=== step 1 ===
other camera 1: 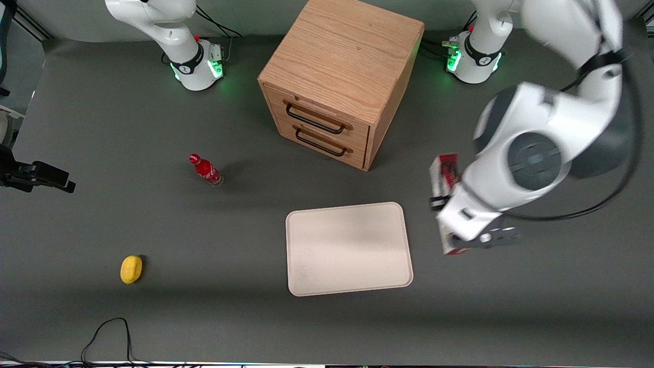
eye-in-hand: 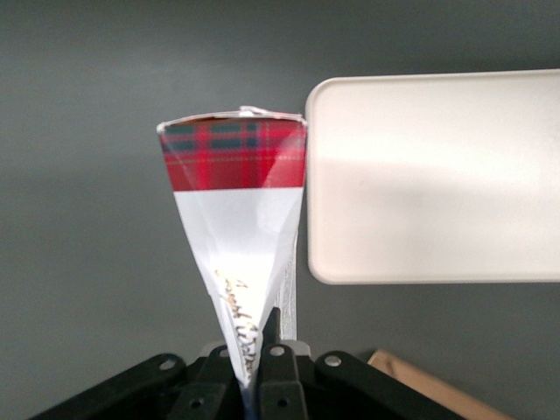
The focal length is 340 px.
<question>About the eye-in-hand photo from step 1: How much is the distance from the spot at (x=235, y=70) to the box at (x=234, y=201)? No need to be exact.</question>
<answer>About 14 inches.</answer>
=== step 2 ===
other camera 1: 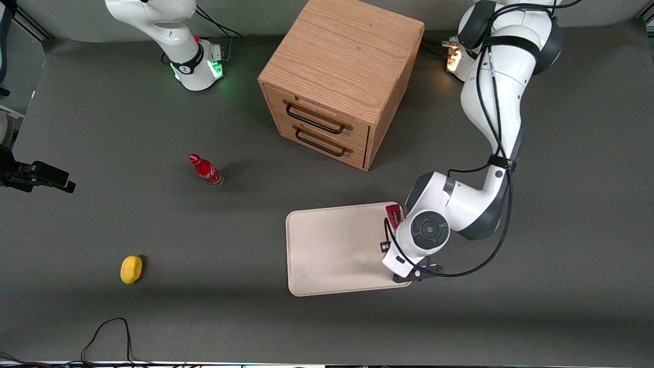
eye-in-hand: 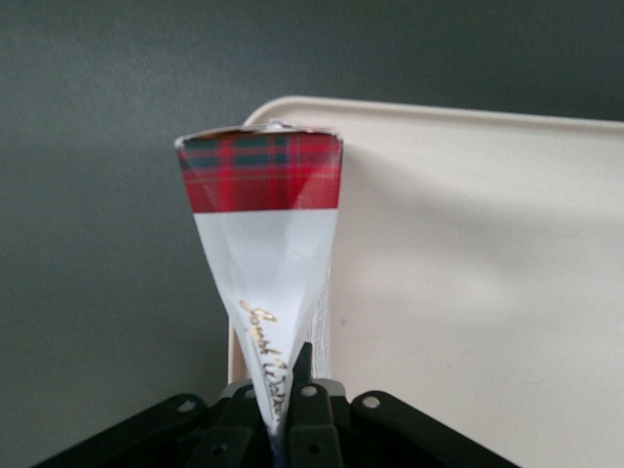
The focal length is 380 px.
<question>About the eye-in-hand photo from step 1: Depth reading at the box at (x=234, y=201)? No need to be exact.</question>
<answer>I'd say 4 inches.</answer>
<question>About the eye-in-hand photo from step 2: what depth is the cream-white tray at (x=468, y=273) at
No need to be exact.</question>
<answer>Maybe 9 inches.</answer>
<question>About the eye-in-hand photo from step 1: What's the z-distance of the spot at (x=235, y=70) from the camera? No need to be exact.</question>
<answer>17 inches.</answer>
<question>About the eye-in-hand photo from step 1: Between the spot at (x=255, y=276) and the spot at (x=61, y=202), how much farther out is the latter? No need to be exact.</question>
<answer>The spot at (x=61, y=202) is farther by 14 inches.</answer>
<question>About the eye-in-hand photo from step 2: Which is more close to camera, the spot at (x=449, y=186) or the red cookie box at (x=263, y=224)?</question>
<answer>The red cookie box at (x=263, y=224), I think.</answer>
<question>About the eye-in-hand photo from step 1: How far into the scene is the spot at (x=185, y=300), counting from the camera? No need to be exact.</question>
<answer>Roughly 20 inches.</answer>
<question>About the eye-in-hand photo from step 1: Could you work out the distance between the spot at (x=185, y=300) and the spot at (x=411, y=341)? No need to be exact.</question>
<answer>My estimate is 13 inches.</answer>
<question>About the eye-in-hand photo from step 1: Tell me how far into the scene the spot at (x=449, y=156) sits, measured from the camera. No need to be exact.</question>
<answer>The spot at (x=449, y=156) sits about 17 inches away.</answer>
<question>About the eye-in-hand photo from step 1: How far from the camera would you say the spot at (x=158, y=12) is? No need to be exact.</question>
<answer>16 inches, roughly.</answer>
